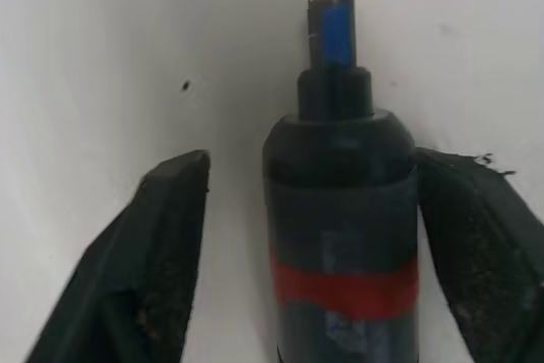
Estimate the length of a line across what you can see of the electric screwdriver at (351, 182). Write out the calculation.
Physical span ≈ 3.2 cm
Endpoints: (265, 182), (416, 182)
Span in the image = 416 - 265 = 151 px
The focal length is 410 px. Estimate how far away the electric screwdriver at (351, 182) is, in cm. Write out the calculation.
Distance from the camera = focal length × physical span / span in the image = 410 × 3.2 / 151 = 8.7 cm
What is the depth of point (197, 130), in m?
0.105
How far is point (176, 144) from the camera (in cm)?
10.7
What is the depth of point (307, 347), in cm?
8.8
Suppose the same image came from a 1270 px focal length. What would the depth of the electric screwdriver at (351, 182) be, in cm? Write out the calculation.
Distance from the camera = focal length × physical span / span in the image = 1270 × 3.2 / 151 = 26.9 cm
